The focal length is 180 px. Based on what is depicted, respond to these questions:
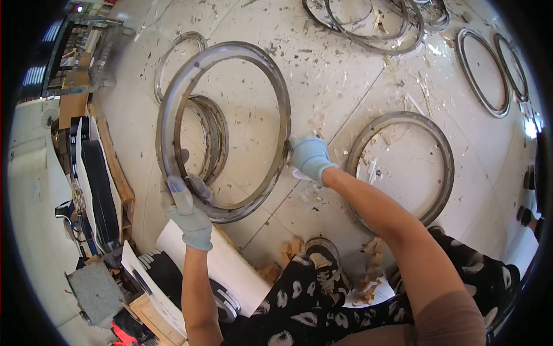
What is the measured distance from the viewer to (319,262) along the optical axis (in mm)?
456

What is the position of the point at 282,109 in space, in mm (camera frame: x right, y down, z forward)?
(10, -163, 435)

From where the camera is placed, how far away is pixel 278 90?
0.404 m

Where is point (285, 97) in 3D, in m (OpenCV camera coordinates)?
(0.018, -0.193, 0.422)

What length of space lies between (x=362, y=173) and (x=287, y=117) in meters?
0.247

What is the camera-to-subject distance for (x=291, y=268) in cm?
34.6

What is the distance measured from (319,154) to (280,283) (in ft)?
0.974

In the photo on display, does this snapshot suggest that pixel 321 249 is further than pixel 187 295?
Yes

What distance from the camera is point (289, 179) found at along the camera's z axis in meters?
0.503

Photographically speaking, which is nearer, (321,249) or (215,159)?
(321,249)

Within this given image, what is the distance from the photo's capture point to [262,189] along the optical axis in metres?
0.414

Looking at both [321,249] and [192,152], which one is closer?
[321,249]

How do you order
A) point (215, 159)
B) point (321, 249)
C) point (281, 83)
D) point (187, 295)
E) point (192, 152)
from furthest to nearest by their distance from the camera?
point (192, 152) > point (215, 159) > point (321, 249) > point (281, 83) > point (187, 295)

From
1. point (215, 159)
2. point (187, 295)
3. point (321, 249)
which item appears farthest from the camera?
point (215, 159)

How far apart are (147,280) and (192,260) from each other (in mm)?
531

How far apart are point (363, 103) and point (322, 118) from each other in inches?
4.79

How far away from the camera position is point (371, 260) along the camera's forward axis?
0.461 metres

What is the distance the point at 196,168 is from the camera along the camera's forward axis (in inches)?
24.73

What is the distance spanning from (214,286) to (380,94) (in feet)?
2.755

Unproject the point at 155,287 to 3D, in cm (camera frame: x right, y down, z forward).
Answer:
(-47.5, 44.1, 45.1)

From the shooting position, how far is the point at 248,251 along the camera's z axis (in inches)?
23.98

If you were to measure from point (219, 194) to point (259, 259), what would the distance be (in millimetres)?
280

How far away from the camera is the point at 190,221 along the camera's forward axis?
220 millimetres
